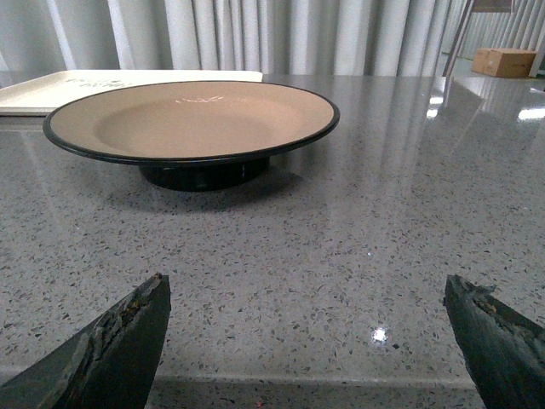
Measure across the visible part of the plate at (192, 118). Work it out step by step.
True size: about 18.3 cm
Opposite edges: (46, 136), (324, 136)
Apparent size = 324 - 46 = 278 px
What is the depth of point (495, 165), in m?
0.300
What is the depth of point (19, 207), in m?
0.231
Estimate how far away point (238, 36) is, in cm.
66.4
